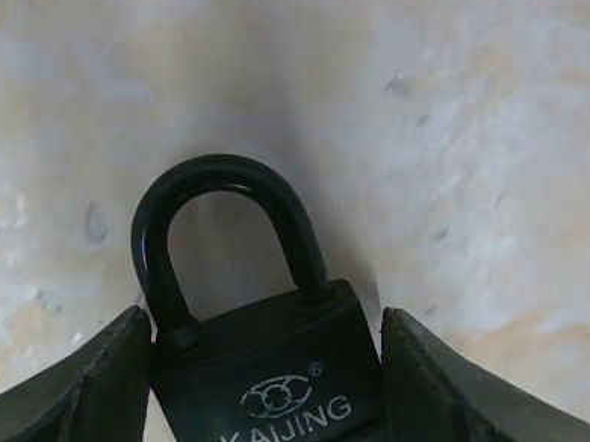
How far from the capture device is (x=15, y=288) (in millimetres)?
147

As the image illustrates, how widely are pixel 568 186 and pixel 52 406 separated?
12.8 centimetres

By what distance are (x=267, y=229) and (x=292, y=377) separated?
0.124 ft

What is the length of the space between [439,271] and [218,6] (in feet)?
0.28

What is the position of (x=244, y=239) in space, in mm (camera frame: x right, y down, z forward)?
(-13, 5, 147)

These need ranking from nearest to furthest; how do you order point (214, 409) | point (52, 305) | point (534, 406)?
point (534, 406) < point (214, 409) < point (52, 305)

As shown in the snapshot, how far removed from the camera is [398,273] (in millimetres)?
154

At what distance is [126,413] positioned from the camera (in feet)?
0.35

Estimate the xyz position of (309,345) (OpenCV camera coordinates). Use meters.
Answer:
(0.003, 0.028, 0.130)

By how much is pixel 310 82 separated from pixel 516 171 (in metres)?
0.06

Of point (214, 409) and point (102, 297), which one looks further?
point (102, 297)

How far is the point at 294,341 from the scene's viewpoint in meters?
0.13

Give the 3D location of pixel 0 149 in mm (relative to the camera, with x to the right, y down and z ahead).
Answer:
(-69, -17, 135)

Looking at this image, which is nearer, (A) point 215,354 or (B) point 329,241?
(A) point 215,354

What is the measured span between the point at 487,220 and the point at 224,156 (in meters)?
0.07

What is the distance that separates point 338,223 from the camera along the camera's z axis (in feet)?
0.49

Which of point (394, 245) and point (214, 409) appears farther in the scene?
point (394, 245)

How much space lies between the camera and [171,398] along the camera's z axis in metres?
0.13

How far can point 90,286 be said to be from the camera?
0.486 ft

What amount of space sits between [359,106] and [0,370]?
0.12 m

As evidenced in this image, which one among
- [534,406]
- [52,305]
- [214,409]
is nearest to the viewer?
[534,406]

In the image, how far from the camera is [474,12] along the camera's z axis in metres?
0.14

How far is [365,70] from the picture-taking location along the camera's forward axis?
0.14 metres
